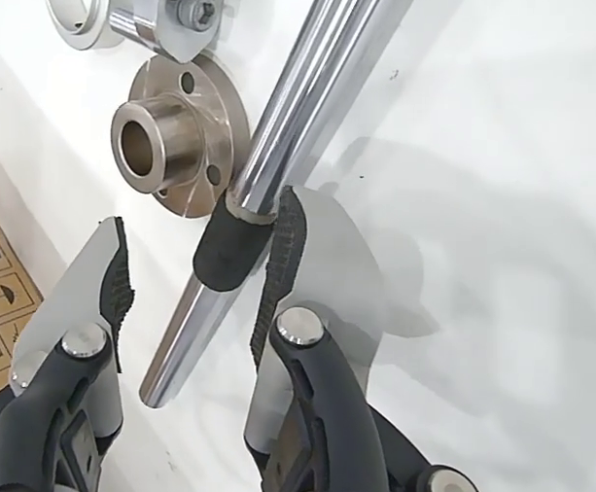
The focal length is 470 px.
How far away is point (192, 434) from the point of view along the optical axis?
8.77 inches

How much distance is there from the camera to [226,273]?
0.455 ft

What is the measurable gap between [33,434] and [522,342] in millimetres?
95

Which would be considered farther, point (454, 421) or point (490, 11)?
point (454, 421)

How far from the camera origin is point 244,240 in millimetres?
129

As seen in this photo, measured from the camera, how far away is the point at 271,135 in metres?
0.112

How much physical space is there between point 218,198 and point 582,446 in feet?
0.339

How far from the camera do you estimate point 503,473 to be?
0.120m

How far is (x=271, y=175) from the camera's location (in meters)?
0.119

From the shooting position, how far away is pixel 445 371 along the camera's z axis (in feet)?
0.395

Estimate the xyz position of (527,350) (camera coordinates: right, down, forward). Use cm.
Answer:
(4.6, 2.2, 10.6)

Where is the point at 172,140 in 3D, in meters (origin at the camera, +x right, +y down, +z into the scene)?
(-0.037, -0.030, 0.127)

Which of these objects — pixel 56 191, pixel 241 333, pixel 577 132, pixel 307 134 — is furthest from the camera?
pixel 56 191

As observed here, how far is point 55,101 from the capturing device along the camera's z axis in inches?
8.08

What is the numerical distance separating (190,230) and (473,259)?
0.330ft

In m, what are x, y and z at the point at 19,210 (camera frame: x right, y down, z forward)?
(-0.195, -0.024, 0.293)

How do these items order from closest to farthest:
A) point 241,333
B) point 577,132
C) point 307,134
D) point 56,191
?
point 577,132, point 307,134, point 241,333, point 56,191

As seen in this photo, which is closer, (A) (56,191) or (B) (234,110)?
(B) (234,110)

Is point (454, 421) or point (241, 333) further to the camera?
point (241, 333)

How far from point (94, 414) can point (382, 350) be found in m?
0.076

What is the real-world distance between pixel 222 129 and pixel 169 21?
0.032m

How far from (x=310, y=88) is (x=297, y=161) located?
0.066 ft

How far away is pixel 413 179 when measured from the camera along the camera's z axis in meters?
0.108
